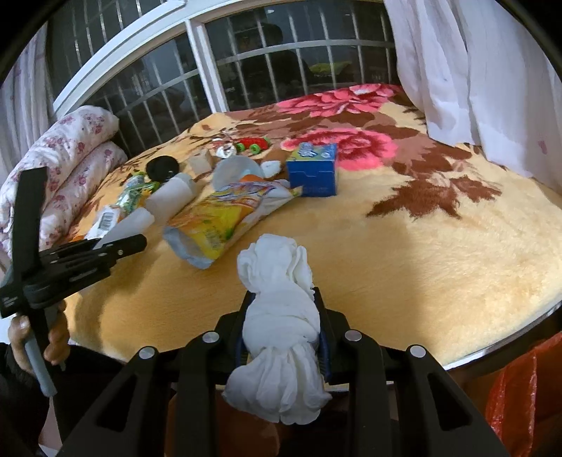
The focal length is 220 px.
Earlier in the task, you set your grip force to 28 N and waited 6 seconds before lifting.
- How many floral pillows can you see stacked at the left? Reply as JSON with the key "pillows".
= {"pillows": 2}
- How much distance separates the camera from the blue box @ (312, 168)? [centimetres] Just the number.
= 22.3
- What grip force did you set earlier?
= I set my grip force to 28 N.
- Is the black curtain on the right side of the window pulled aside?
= The curtain on the right is pulled aside, but it is white, not black.
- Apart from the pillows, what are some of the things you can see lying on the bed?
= Yellow snack bag, blue box, white cylindrical items, round black object
- the yellow snack bag @ (224, 218) further than 20 cm from cam
True or false?
= False.
- camera to pixel (215, 195) distance pls
[centimetres] Just the number.
= 18.6
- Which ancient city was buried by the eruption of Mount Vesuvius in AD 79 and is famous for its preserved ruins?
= Pompeii
- Q: distance between the crumpled white tissue wad @ (277, 316) and the blue box @ (312, 168)? [centimetres] Just the number.
= 18.3
